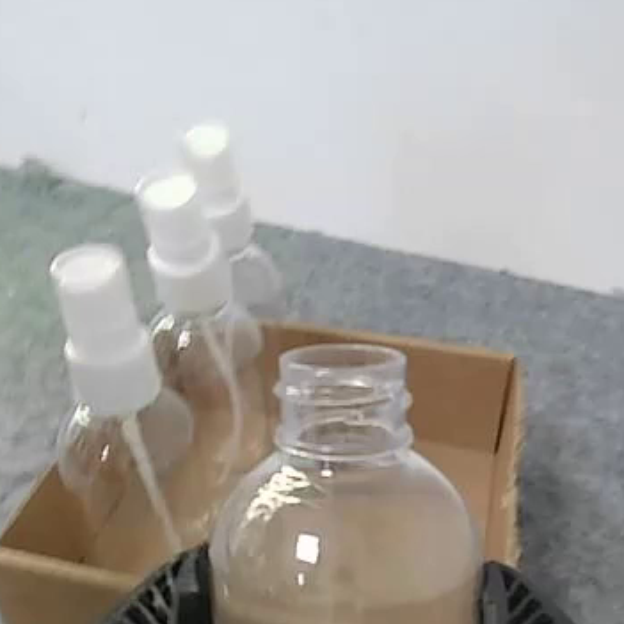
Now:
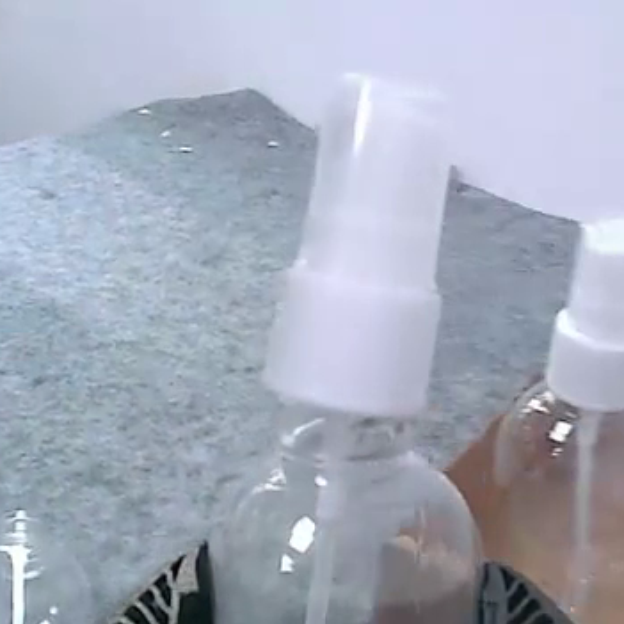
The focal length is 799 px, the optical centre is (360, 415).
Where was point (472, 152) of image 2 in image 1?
[57, 144]
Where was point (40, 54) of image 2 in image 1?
out of view
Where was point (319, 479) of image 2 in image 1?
moved
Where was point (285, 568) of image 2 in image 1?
moved
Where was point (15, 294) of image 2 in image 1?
out of view
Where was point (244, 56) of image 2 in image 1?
out of view
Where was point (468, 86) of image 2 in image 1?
[33, 80]
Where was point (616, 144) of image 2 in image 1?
[186, 124]
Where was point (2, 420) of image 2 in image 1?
out of view
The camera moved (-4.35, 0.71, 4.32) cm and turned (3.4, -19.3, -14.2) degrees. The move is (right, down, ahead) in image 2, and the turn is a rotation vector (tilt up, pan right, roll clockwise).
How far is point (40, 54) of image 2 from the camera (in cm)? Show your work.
Same point in image 1: out of view, so can't triangulate
Depth by eye ~ 89.0 cm
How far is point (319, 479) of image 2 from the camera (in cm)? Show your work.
Same point in image 1: it moved, so can't triangulate
Depth by eye ~ 10.9 cm
